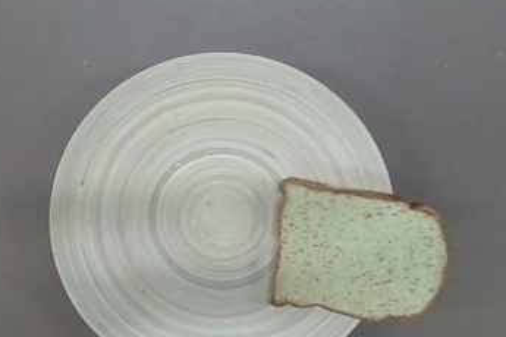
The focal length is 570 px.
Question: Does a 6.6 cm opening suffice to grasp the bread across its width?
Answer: No

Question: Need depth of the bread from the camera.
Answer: Approx. 48.0 cm

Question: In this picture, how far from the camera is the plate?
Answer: Approx. 50.9 cm

